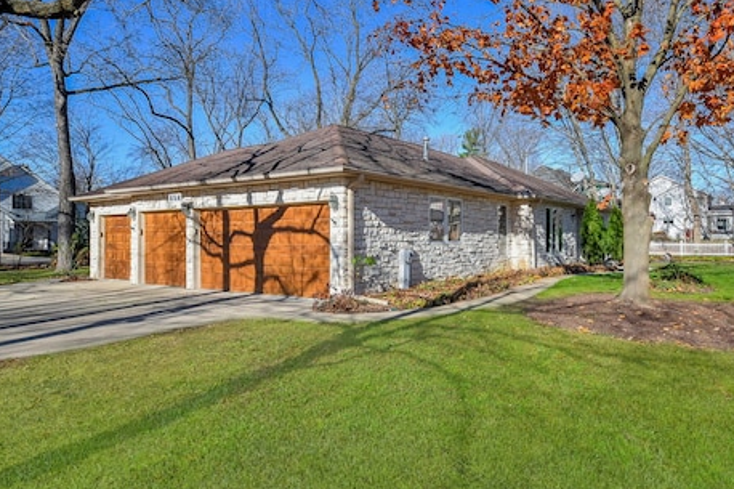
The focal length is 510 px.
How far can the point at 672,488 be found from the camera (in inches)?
119

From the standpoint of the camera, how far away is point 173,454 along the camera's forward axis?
3.78 metres

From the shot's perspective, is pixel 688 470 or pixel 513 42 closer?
pixel 688 470

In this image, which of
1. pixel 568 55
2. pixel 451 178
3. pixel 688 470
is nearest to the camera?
pixel 688 470

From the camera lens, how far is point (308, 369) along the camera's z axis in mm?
5723

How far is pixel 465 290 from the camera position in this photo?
11.6 m

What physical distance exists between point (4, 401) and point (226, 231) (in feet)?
29.5

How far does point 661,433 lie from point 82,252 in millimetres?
24424

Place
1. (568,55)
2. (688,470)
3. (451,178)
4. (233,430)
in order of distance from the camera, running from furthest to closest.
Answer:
(451,178)
(568,55)
(233,430)
(688,470)

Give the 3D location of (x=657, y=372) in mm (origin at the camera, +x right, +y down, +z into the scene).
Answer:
(3080, 1356, 5227)

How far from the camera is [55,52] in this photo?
752 cm

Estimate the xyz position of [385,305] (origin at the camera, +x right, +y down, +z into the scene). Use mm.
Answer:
(388, 1163, 10030)

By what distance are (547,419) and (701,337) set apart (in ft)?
13.0

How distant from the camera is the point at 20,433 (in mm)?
4342

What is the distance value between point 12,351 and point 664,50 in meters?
10.5

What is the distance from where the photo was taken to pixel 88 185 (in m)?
38.0

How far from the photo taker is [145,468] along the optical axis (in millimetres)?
3596

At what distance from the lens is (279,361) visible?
6115 millimetres

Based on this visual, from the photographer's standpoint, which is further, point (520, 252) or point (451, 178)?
point (520, 252)

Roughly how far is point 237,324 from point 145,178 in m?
11.2

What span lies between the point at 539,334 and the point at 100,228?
1655 centimetres

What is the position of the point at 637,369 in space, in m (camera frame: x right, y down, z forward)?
(2.92, 1.35, 5.36)

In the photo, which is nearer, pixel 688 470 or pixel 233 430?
pixel 688 470
